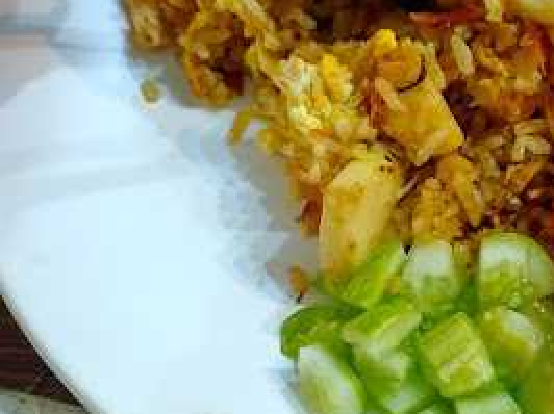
Question: need width of the diced chicken piece seen at column 357, row 211
Report lengths in cm.
Answer: 1.6cm

Question: Tell me how far into the scene the diced chicken piece seen at column 357, row 211 sits, measured from the camera. Report lengths in cm.
Answer: 44.3cm

